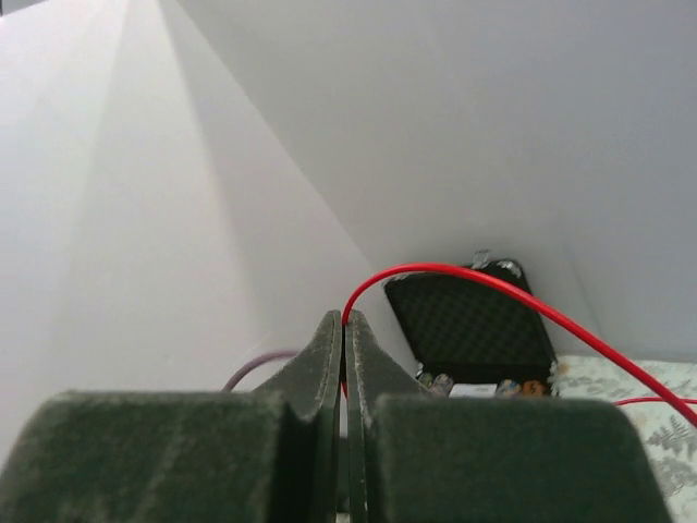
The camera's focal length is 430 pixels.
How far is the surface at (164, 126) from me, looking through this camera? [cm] approx. 71.4 cm
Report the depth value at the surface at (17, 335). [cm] approx. 56.3 cm
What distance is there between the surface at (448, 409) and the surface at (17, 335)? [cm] approx. 69.9 cm
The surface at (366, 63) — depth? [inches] approx. 24.7 in
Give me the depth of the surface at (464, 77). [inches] approx. 22.1 in
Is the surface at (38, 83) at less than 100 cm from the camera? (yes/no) yes
